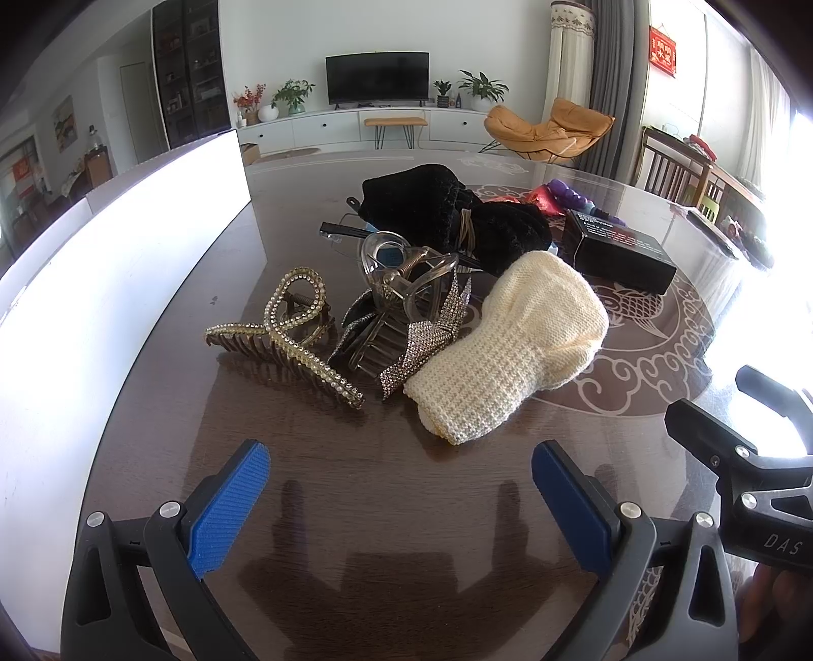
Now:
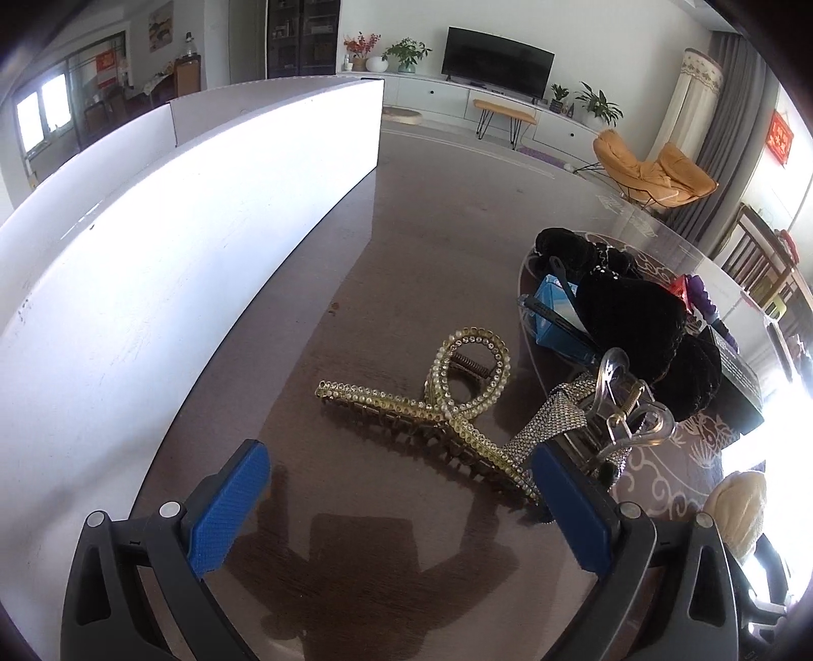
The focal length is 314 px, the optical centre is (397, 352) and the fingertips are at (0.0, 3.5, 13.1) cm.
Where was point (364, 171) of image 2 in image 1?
[240, 206]
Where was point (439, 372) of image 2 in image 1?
[270, 307]
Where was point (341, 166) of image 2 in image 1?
[214, 207]
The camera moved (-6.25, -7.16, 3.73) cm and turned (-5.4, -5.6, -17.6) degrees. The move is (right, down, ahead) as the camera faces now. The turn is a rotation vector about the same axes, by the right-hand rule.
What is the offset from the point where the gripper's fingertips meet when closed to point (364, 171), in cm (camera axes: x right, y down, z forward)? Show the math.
Same point in image 1: (240, 206)
Lens distortion: too large to triangulate
Depth ≈ 27.8 cm
Right of the camera ≈ -3.4 cm
Down from the camera ≈ -18.3 cm
Offset = (right, down, depth) - fingertips = (-3.4, -18.3, 27.8) - (0.0, 3.5, 13.1) = (-3.4, -21.8, 14.7) cm
Is that point where the fingertips would close? no
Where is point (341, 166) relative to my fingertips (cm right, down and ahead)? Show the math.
Same point in image 1: (214, 207)
Lens distortion: too large to triangulate
Depth ≈ 22.7 cm
Right of the camera ≈ -4.8 cm
Down from the camera ≈ -15.6 cm
Offset = (right, down, depth) - fingertips = (-4.8, -15.6, 22.7) - (0.0, 3.5, 13.1) = (-4.8, -19.1, 9.6) cm
Is that point where the fingertips would close? no
